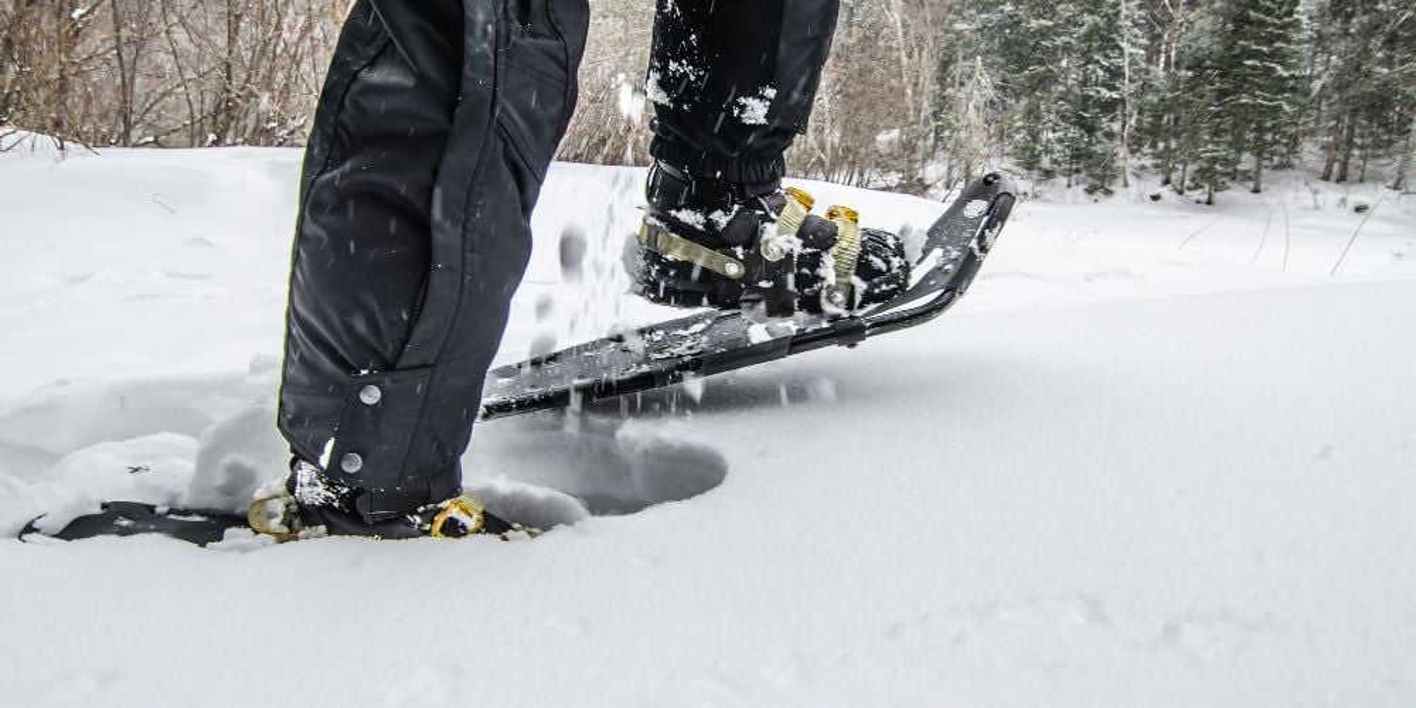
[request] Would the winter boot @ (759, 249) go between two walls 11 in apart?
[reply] Yes
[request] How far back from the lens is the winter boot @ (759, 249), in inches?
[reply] The winter boot @ (759, 249) sits about 41.2 in away.
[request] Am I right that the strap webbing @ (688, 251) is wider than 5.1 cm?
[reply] No
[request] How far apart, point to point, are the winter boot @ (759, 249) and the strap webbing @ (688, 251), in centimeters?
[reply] 8.0 cm or so.
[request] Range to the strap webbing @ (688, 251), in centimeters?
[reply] Close to 106.3 cm.
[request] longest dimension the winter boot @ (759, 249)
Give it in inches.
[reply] around 11.9 in
